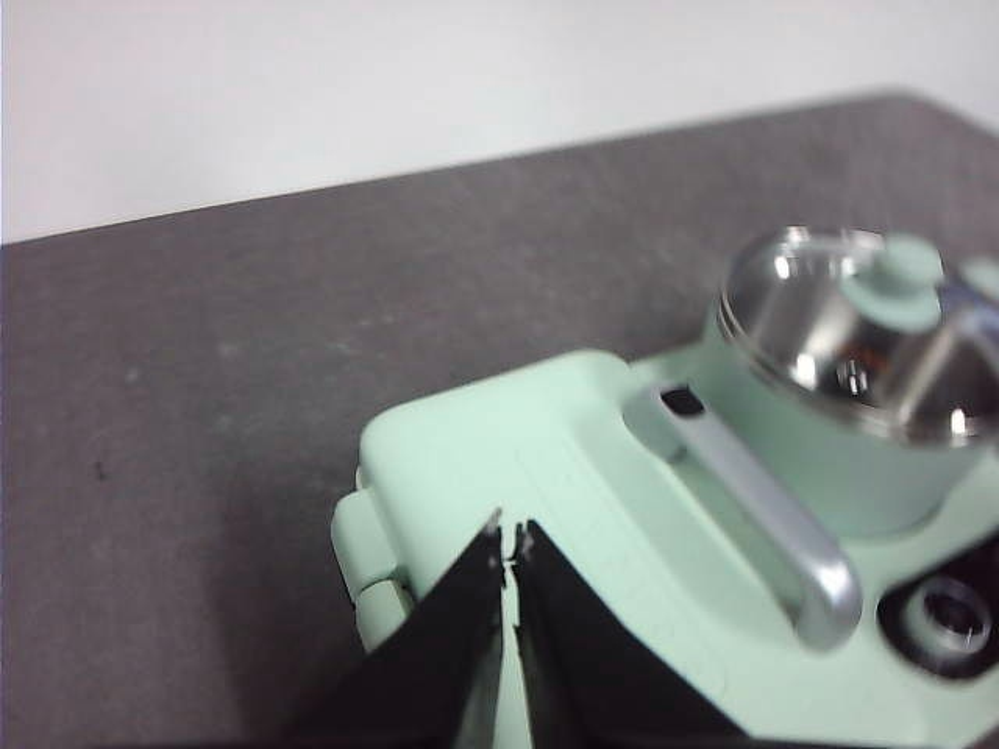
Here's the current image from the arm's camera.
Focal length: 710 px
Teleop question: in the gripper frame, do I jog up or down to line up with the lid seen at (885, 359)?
Down.

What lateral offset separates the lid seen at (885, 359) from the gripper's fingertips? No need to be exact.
Right: 8 inches.

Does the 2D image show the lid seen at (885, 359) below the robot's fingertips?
No.

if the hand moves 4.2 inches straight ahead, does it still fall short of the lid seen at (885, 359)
Yes.

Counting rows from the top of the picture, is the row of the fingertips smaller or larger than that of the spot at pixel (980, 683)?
Smaller.

